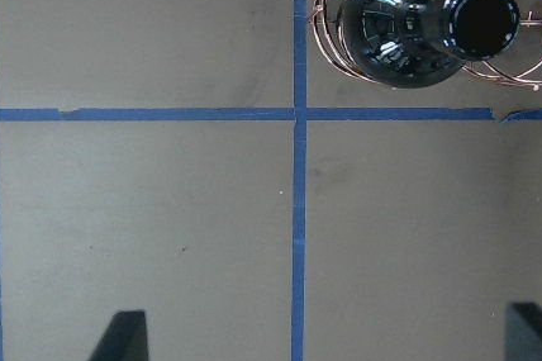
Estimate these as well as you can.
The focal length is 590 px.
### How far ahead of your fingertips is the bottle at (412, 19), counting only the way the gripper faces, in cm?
~11.9 cm

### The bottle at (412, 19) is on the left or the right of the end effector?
right

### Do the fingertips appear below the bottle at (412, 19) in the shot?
yes

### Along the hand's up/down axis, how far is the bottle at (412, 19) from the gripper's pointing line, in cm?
up 8.7 cm

